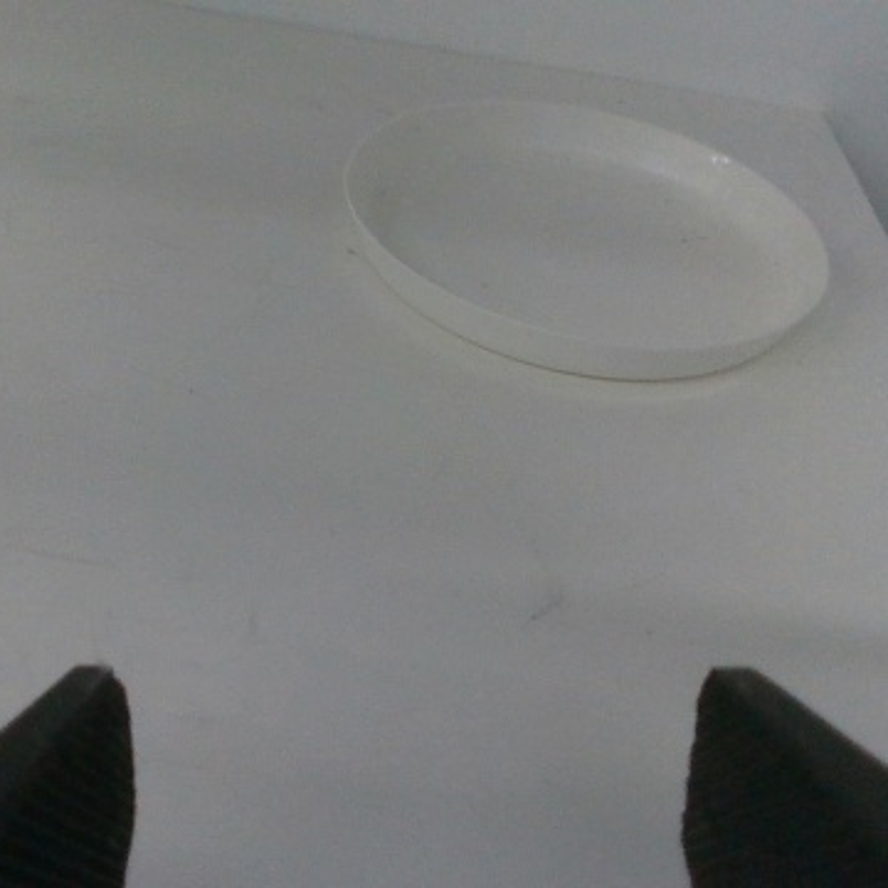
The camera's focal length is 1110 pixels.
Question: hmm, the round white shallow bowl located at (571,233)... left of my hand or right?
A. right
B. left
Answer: A.

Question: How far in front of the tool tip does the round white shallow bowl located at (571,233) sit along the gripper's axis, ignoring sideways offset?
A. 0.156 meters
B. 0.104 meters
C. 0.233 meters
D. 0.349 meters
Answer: D.

